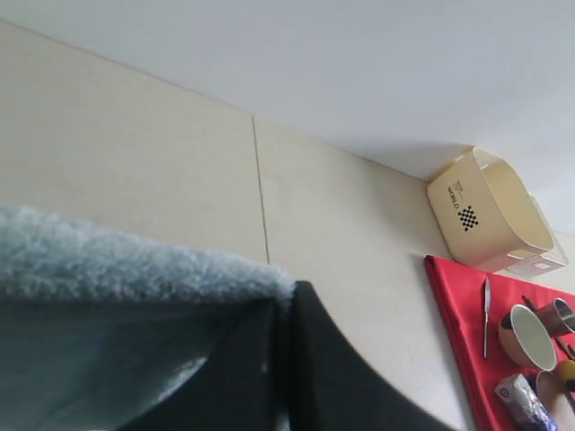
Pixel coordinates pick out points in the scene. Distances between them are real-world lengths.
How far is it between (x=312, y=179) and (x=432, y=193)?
364 mm

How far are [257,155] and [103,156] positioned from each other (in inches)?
10.42

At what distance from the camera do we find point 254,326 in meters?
0.091

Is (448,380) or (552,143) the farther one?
(552,143)

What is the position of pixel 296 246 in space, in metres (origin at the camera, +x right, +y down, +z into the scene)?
(0.016, 0.080, 0.707)

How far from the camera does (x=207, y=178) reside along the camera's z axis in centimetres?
67.6

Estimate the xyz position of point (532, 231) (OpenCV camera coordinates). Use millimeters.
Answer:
(542, 77, 985)

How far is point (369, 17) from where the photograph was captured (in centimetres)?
67.6

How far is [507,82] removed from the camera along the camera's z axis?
2.726 feet

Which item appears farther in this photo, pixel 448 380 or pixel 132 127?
pixel 448 380

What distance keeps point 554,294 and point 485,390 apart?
1.568 ft

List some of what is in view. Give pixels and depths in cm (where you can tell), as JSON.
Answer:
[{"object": "cream basket", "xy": [482, 210], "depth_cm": 91.1}, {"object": "pen", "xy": [487, 313], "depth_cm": 90.6}, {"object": "table", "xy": [135, 135], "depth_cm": 64.1}, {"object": "towel", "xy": [108, 261]}, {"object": "red cloth", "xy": [454, 332], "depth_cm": 81.3}]

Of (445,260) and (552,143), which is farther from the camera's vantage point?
(552,143)

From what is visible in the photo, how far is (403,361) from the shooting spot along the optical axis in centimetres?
71.0

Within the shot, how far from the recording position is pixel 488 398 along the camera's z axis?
2.549 feet

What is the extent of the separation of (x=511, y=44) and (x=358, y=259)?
44.8 centimetres

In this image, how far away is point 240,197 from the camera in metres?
0.692

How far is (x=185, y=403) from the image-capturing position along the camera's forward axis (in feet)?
0.213
